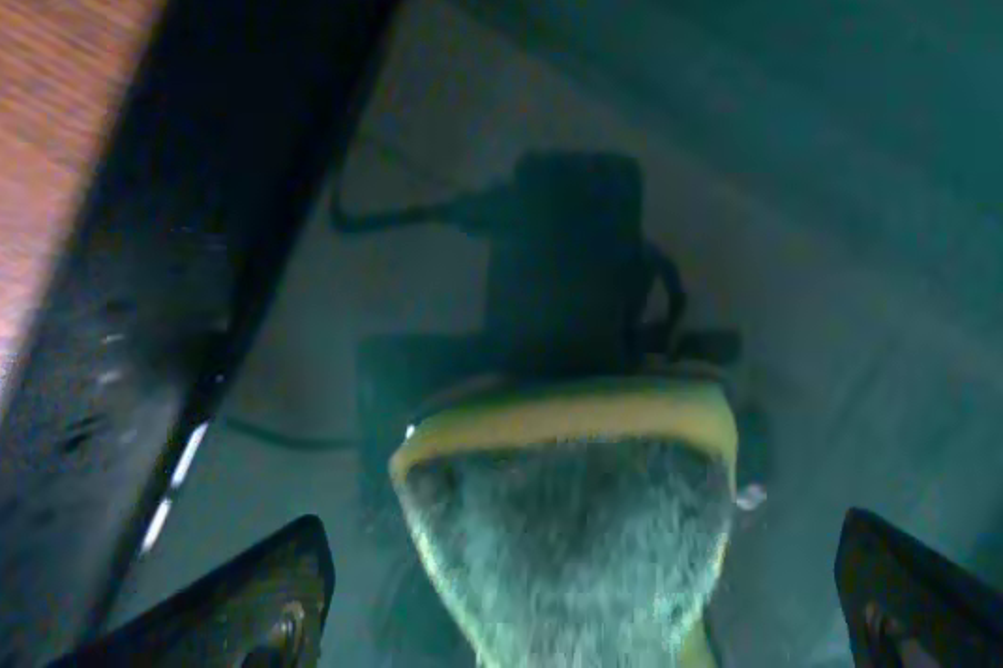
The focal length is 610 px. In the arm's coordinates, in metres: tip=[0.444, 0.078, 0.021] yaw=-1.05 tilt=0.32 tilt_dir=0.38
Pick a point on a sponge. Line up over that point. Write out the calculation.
Sponge: at (570, 518)
Going straight down, the gripper lands at: (580, 536)
Gap right in the image ~ -0.002 m
Gap up in the image ~ 0.003 m
Image right, in the arm's axes = (cos(yaw), sin(yaw)) = (cos(-1.05), sin(-1.05)) = (0.498, -0.867)
Image up, in the arm's axes = (-sin(yaw), cos(yaw)) = (0.867, 0.498)
Move = gap right * image right + gap up * image up = -0.002 * (0.498, -0.867) + 0.003 * (0.867, 0.498) = (0.002, 0.003) m
New position = tip + move = (0.444, 0.078) + (0.002, 0.003) = (0.446, 0.081) m
Length of the move = sqrt(0.002**2 + 0.003**2) = 0.004 m
Lined up before the move (within 0.02 m)? 0.004 < 0.02, so yes
